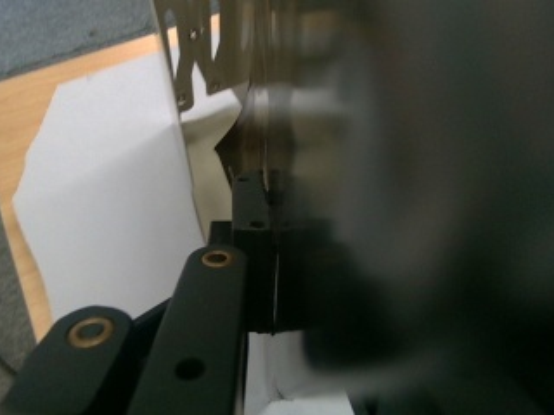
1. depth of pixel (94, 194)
About 12.2 inches.
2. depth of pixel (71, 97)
About 13.8 inches.
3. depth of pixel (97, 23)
About 49.2 inches.
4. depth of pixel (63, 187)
About 12.2 inches.
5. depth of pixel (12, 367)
About 31.6 inches.
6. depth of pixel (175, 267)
About 11.5 inches.
